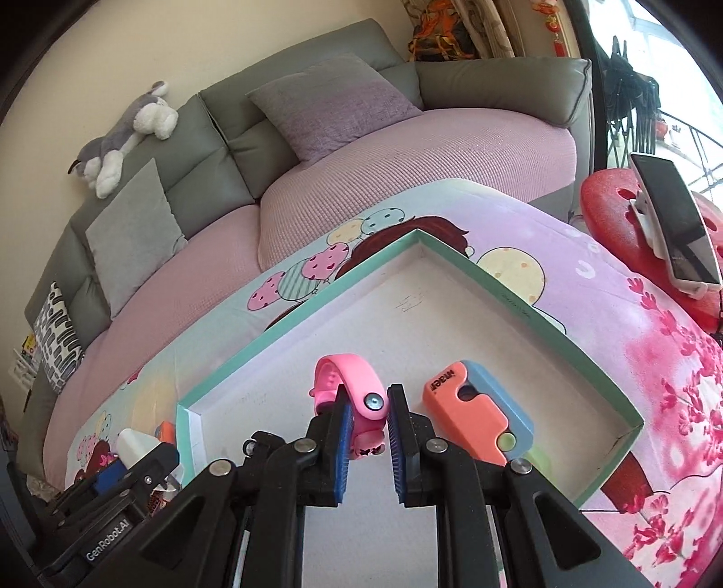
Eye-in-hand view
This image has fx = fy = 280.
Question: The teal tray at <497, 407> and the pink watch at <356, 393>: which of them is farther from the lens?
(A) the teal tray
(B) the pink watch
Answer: (A) the teal tray

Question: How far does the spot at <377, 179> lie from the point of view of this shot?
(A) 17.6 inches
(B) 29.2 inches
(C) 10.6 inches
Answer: (A) 17.6 inches

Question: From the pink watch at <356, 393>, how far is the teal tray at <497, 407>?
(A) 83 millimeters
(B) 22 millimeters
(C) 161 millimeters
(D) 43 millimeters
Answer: (A) 83 millimeters

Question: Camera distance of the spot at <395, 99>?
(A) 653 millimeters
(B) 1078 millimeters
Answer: (A) 653 millimeters

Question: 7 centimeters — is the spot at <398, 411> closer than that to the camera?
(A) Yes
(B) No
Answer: (B) No

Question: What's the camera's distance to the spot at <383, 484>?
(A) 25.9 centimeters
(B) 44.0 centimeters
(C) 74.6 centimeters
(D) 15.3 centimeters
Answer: (D) 15.3 centimeters

